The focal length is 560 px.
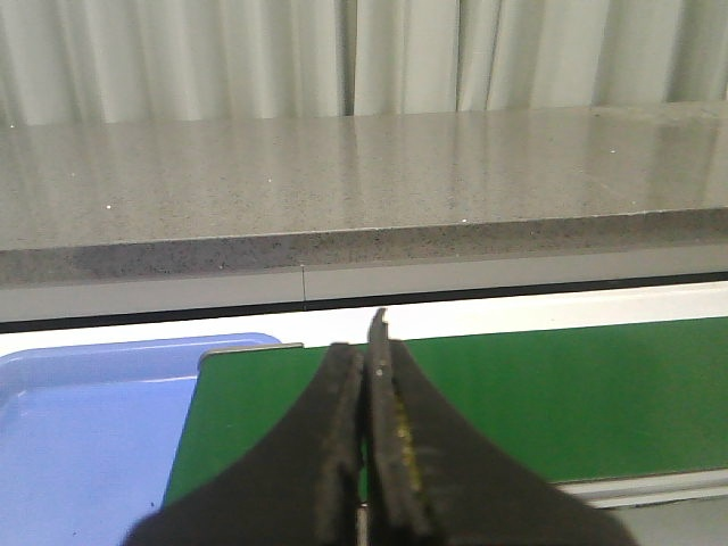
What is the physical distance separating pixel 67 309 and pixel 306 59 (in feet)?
2.225

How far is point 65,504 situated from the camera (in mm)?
387

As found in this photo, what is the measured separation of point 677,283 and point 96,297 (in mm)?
649

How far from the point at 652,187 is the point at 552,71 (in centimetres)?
56.4

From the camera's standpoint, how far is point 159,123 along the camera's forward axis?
1094 millimetres

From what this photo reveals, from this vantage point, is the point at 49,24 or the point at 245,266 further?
the point at 49,24

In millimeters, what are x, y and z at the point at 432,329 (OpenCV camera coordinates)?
(70, 85, 578)

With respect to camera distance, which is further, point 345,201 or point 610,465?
point 345,201

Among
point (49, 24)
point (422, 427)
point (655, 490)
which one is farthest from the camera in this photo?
point (49, 24)

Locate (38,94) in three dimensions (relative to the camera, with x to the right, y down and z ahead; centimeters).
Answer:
(-61.7, -28.8, 106.2)

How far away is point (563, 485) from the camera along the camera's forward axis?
312 mm

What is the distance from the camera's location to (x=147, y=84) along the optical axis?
1090 mm

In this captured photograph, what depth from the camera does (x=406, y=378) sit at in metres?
0.096

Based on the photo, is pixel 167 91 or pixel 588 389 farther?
pixel 167 91

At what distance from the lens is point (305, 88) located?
3.630ft

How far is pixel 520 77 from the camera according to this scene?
3.792ft

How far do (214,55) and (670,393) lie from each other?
0.966 m

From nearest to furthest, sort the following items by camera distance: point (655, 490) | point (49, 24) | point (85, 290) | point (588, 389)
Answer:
point (655, 490) → point (588, 389) → point (85, 290) → point (49, 24)

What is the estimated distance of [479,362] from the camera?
412 mm

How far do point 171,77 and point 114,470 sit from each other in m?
0.835

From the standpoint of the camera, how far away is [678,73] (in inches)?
46.24

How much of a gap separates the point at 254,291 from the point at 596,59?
890 millimetres

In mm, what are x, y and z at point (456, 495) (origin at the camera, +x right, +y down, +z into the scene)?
(10, 28, 63)
